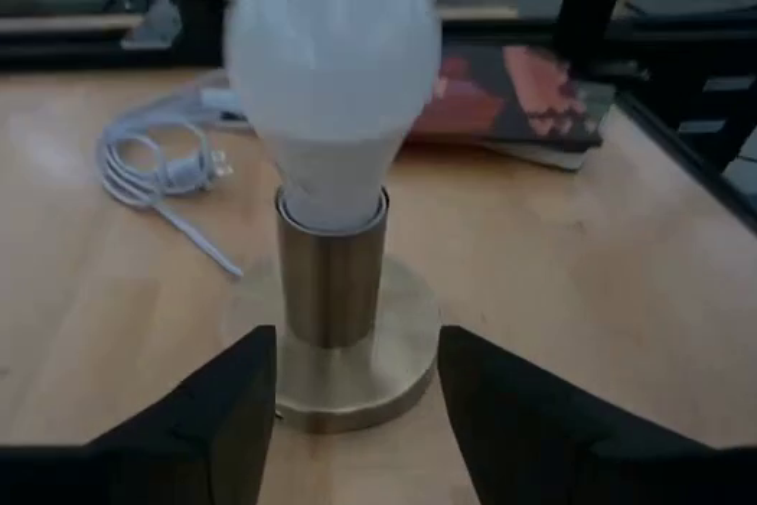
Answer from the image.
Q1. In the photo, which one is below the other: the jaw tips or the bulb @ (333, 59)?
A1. In the photo, the jaw tips are below the bulb @ (333, 59).

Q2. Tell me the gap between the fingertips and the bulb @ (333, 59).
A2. 6.9 cm from the fingertips.

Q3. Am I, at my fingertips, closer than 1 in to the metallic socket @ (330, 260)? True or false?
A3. False.

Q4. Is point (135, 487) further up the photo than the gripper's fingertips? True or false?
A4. False.

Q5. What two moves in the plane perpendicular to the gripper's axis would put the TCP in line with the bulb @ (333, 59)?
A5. Move the gripper 0.5 cm left and 6.3 cm up.

